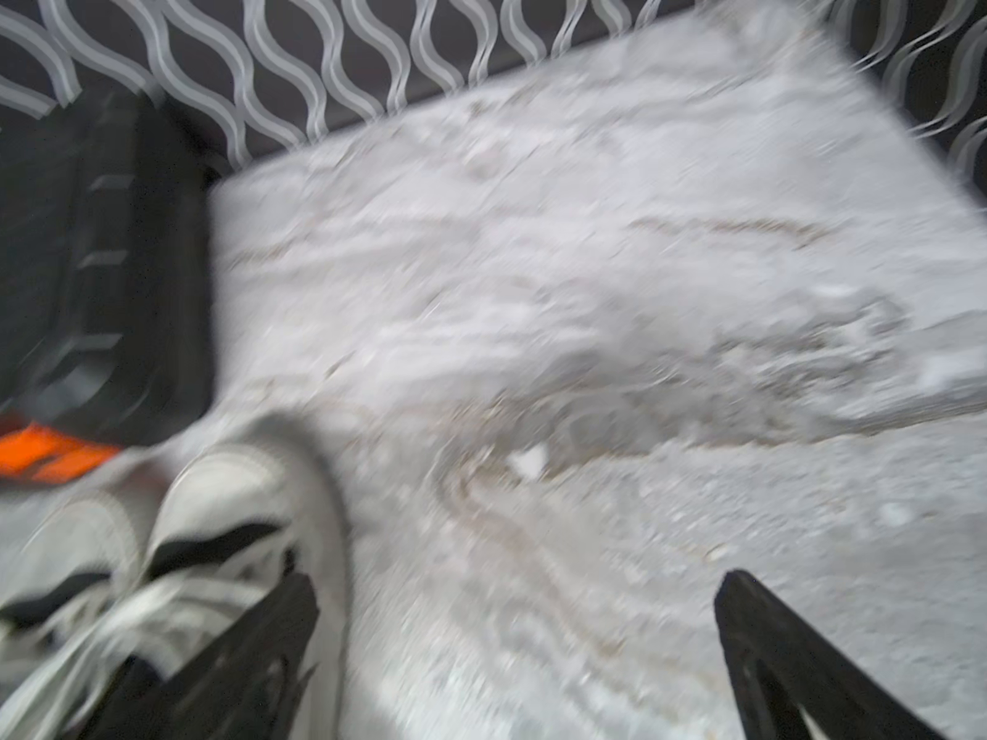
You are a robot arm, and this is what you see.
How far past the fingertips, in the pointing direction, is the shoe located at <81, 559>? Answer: 8.7cm
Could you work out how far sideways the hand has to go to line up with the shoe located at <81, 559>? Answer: 23.3cm left
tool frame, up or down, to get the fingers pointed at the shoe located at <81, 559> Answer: down
